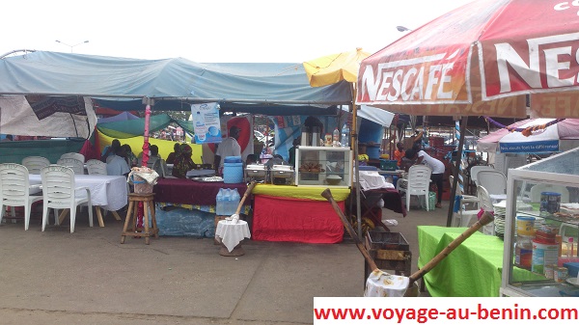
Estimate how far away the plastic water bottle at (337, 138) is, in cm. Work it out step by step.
Edge pixels: (336, 127), (336, 146)
Actual span ≈ 32.0 cm
Span in the image = 146 − 127 = 19 px
Focal length ≈ 470 px
Distance from the camera = focal length × actual span ÷ span in the image = 470 × 32.0 ÷ 19 = 791.6 cm
